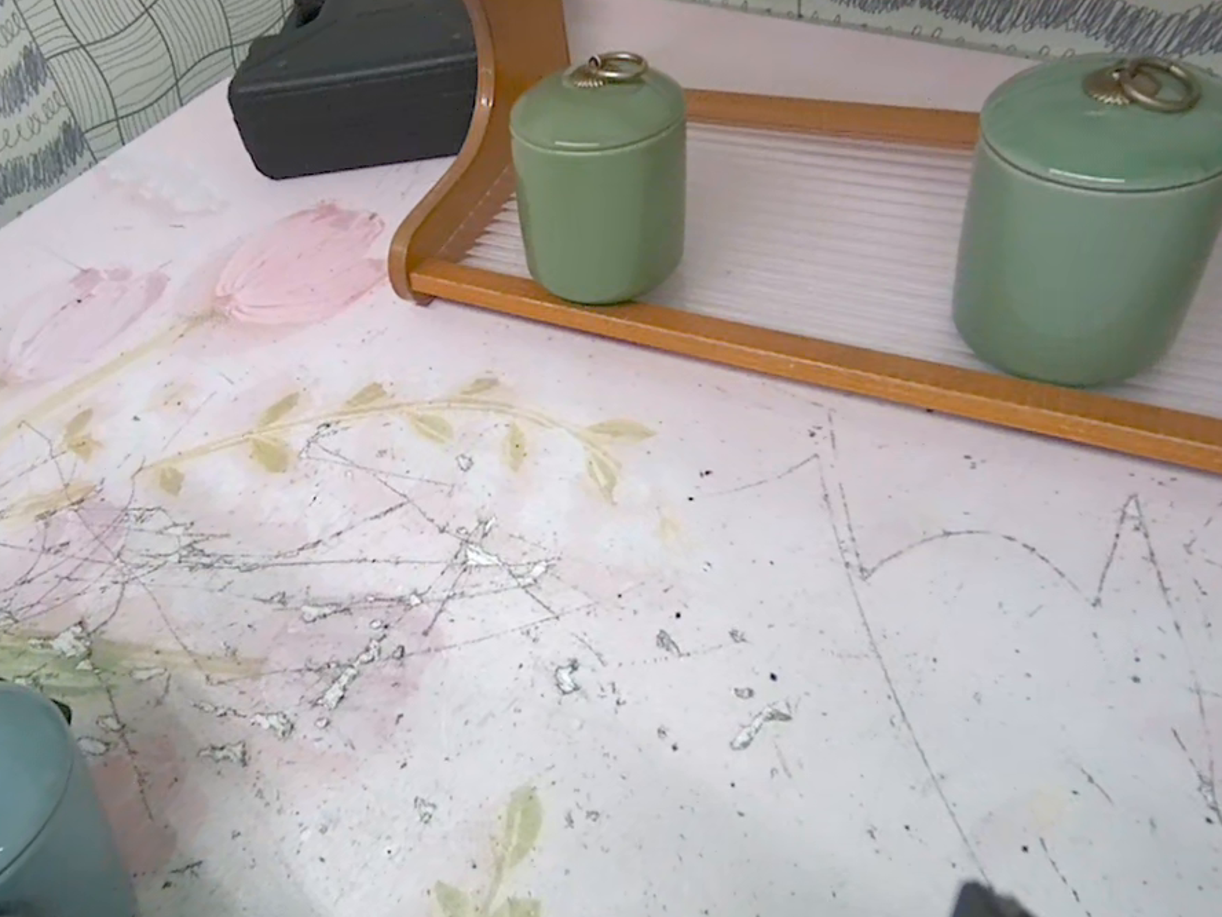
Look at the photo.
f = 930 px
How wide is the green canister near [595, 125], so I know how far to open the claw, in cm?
roughly 7.1 cm
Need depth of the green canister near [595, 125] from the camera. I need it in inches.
Estimated at 14.7 in.
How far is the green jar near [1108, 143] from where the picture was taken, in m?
Depth: 0.294 m.
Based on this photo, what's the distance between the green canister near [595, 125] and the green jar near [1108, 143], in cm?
I'd say 17.7 cm.
